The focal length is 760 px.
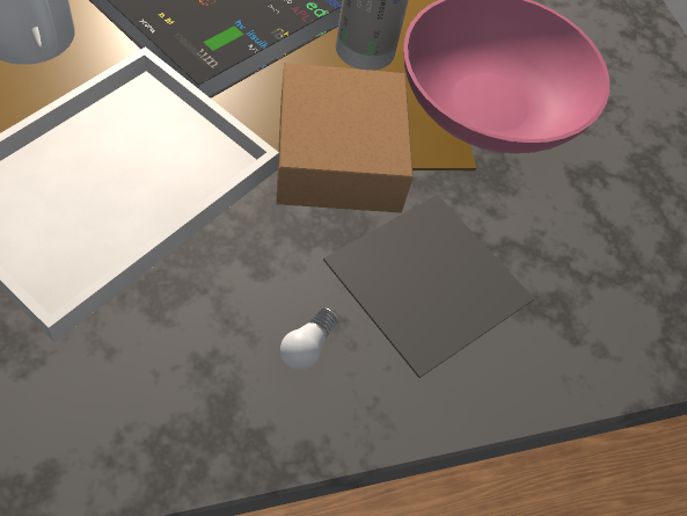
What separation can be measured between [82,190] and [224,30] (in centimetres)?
16.2

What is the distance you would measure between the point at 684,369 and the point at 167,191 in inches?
13.67

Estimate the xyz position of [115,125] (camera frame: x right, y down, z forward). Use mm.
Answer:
(-155, -90, 519)

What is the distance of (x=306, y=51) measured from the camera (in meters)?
0.585

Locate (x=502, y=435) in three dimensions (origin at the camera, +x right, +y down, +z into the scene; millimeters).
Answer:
(92, 102, 442)

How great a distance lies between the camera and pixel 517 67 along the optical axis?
596 mm

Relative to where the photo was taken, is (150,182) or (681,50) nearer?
(150,182)

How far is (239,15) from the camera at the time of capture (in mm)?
567

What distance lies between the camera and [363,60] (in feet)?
1.885

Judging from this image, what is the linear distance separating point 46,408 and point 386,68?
34.4cm

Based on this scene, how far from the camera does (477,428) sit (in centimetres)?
44.3

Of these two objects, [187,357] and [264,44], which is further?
[264,44]

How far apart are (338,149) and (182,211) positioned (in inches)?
4.25

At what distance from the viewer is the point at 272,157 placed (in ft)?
1.648

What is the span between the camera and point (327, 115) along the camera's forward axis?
50.0 cm

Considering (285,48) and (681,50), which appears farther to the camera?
(681,50)

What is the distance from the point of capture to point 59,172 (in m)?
0.493

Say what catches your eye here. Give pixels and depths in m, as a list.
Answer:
- tray (104, 188): 0.491 m
- box (343, 139): 0.490 m
- bowl (504, 72): 0.594 m
- bulb (308, 340): 0.434 m
